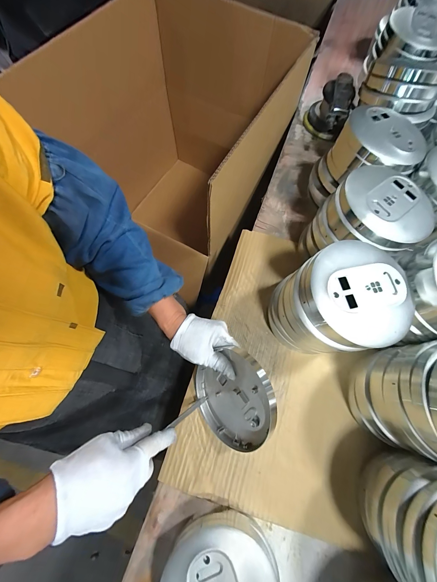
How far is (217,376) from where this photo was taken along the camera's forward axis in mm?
364

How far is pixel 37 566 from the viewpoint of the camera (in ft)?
2.81

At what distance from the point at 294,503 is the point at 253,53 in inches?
35.25

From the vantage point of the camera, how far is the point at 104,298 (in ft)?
1.26

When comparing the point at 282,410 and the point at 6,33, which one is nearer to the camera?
the point at 282,410

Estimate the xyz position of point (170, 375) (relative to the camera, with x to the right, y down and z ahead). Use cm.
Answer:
(-9.0, 16.0, 45.1)

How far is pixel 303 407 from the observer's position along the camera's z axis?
0.38 meters

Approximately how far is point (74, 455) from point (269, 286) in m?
0.36

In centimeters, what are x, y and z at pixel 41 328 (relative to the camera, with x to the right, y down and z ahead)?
(-17.4, 3.8, 23.8)

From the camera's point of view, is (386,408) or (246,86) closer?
(386,408)

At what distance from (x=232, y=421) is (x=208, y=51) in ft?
2.78

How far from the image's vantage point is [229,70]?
62.1 centimetres

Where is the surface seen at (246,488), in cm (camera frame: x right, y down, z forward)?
(4.1, 28.2, 33.5)

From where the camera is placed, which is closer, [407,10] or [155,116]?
[407,10]

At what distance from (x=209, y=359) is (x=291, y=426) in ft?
0.57

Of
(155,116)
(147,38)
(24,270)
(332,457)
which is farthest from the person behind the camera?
(155,116)

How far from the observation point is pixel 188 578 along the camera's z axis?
263mm

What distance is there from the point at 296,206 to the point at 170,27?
1.867 ft

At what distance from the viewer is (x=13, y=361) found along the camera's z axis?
0.727 feet

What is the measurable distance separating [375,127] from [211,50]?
0.49 metres

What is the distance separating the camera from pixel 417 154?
359mm

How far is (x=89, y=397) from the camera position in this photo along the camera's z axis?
14.73 inches

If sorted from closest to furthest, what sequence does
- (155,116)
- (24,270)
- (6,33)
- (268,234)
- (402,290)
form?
1. (24,270)
2. (402,290)
3. (268,234)
4. (6,33)
5. (155,116)
